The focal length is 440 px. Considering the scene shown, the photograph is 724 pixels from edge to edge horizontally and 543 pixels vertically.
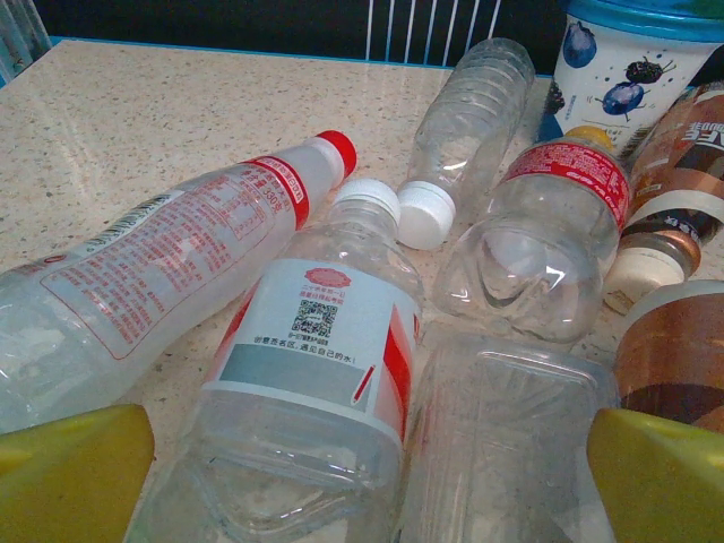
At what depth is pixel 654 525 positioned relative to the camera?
2.89 inches

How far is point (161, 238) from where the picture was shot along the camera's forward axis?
0.519 feet

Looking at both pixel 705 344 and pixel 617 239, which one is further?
pixel 617 239

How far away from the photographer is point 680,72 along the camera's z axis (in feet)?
0.791

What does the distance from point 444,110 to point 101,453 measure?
8.62 inches

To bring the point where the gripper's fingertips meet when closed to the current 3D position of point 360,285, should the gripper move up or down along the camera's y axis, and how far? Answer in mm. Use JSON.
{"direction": "up", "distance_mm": 30}

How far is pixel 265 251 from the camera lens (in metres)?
0.194

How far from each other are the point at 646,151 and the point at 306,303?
0.229 metres

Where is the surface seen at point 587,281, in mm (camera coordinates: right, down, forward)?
(85, 4, 165)

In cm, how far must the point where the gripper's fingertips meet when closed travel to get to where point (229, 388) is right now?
4.2

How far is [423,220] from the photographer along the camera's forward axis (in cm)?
20.9

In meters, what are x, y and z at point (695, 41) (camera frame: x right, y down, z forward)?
(0.169, -0.116, 0.221)

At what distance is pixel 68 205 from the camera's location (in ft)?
0.790

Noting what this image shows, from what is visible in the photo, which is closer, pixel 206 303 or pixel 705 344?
pixel 705 344

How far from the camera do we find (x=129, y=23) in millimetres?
401

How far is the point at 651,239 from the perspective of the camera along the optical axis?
0.205m

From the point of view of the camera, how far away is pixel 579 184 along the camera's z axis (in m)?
0.184

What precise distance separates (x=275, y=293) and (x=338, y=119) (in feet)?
0.720

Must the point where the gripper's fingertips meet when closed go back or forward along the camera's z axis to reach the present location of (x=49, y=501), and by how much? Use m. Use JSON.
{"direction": "back", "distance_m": 0.027}

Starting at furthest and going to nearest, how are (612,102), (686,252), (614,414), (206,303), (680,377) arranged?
(612,102)
(686,252)
(206,303)
(680,377)
(614,414)

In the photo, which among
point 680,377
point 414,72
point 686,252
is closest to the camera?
point 680,377

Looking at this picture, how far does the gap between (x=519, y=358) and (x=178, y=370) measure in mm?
134

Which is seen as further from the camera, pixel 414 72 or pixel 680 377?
pixel 414 72

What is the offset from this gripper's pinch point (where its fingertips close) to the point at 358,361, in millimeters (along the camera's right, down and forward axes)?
(-2, -9, 29)

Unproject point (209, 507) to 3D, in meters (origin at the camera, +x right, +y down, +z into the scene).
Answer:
(-0.036, 0.055, 0.102)

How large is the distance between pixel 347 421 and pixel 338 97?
287 millimetres

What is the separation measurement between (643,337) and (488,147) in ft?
0.396
